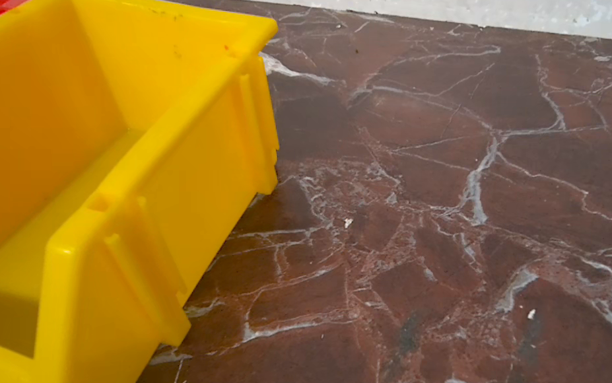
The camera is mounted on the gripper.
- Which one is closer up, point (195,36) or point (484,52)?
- point (195,36)
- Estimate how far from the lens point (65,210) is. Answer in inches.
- approx. 10 inches
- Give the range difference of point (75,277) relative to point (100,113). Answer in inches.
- approx. -6 inches
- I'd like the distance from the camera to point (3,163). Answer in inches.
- approx. 10 inches
